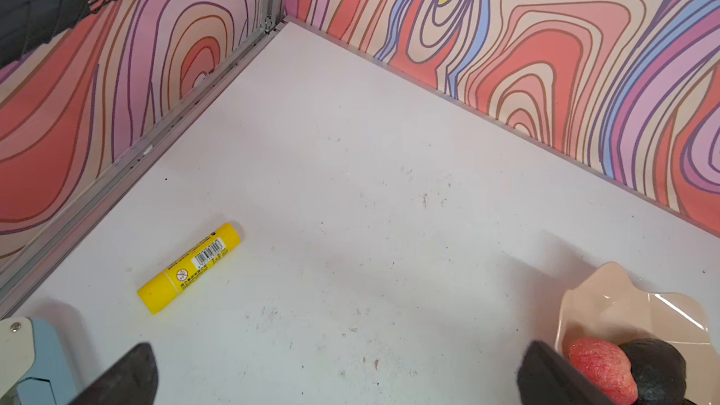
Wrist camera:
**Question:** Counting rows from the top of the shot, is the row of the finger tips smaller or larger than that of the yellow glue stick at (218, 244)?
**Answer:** larger

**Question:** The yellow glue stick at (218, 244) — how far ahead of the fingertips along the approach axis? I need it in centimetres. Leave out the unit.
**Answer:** 22.4

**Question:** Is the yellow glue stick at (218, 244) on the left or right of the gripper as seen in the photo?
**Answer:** left

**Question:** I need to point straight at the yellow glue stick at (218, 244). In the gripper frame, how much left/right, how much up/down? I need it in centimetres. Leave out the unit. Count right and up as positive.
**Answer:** -11.1, -14.2

